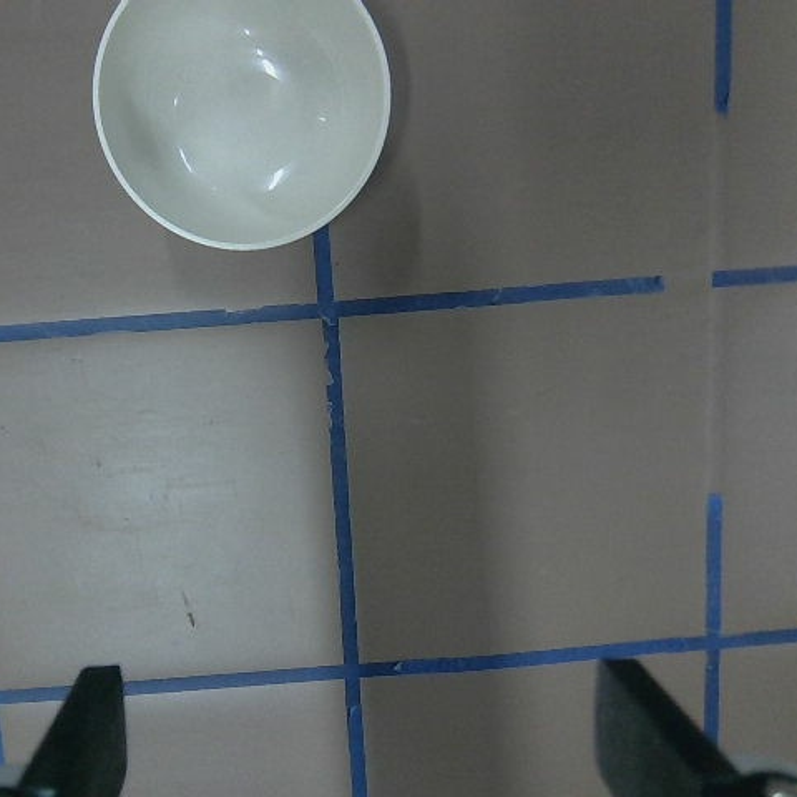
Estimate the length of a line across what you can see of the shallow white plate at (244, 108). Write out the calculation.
Actual size ≈ 15.1 cm
Edges: (97, 124), (386, 124)
Size in pixels = 386 - 97 = 289 px
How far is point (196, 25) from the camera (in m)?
0.434
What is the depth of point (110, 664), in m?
0.506
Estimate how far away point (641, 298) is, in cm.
47.3
